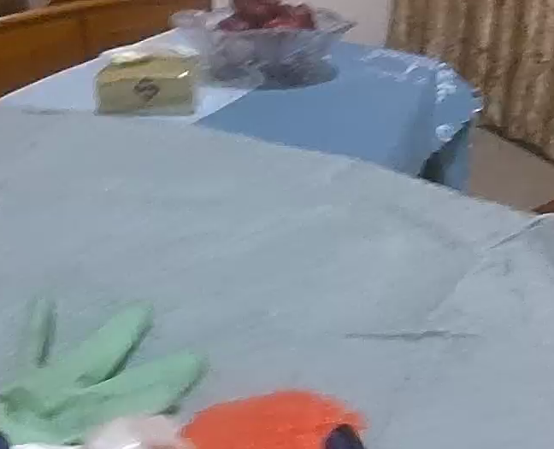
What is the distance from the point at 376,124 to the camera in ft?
2.024

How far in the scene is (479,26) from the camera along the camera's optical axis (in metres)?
2.054

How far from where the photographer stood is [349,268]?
0.347 metres

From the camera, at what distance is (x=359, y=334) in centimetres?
29.2

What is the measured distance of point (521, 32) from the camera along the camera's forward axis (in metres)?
1.910

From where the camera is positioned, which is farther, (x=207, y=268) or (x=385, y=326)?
(x=207, y=268)

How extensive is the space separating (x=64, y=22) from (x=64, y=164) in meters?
0.894

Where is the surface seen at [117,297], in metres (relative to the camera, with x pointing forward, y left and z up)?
(0.312, 0.098, -0.045)

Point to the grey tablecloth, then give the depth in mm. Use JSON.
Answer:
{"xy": [253, 243], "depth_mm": 368}

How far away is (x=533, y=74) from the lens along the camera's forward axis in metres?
1.930

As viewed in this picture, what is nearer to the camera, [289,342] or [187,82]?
[289,342]

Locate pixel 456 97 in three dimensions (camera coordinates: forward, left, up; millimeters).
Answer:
(916, -336, 237)

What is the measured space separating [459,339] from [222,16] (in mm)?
639

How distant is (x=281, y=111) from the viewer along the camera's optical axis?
2.059 ft

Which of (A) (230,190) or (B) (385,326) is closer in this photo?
(B) (385,326)

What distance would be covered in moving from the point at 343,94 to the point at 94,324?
0.524 metres

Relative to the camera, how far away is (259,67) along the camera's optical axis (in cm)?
69.9

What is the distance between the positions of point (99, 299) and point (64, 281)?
0.034 metres
